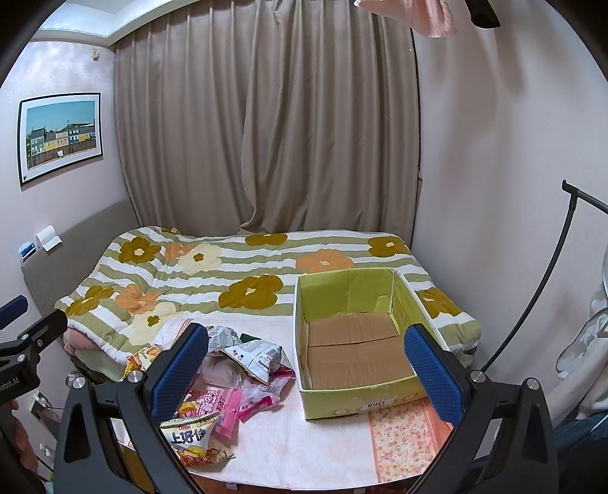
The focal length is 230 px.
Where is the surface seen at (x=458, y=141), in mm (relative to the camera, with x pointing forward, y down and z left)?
(850, -579, -749)

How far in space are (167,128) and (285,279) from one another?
1.42 m

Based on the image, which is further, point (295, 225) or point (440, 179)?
point (295, 225)

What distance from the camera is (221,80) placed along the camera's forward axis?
3.682ft

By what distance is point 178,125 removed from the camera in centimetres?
128.7

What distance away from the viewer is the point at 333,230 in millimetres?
1491

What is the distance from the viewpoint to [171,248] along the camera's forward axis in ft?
4.53

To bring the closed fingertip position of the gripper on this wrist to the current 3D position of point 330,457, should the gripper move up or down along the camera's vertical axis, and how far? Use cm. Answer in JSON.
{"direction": "down", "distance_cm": 28.6}

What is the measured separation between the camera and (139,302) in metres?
0.91

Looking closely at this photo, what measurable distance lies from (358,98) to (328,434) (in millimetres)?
1617

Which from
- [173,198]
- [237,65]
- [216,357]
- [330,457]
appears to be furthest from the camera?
[173,198]

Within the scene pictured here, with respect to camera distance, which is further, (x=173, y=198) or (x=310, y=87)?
(x=173, y=198)

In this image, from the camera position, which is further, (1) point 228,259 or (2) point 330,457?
(1) point 228,259

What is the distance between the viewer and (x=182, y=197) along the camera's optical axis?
1582 mm

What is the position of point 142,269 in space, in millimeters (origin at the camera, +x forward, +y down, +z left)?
(1102, 51, 934)

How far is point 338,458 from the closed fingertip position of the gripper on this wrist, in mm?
326

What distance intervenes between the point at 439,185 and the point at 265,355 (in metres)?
1.25

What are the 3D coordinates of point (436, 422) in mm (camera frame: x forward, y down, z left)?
(299, 298, -242)

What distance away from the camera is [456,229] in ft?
3.21

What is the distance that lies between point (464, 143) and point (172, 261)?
5.645 feet

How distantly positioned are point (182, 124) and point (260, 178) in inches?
29.06

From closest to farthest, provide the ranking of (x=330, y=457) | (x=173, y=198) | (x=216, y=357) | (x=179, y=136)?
(x=330, y=457) → (x=216, y=357) → (x=179, y=136) → (x=173, y=198)

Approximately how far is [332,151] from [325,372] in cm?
134.1

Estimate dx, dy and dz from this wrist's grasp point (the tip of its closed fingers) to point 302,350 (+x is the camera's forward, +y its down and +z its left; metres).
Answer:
(0.307, 0.141, 0.007)

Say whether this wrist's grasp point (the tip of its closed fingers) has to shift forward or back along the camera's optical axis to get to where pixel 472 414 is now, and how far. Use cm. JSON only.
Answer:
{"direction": "back", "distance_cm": 8.1}

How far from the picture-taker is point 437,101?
3.044 feet

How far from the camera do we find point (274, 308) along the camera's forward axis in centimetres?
91.6
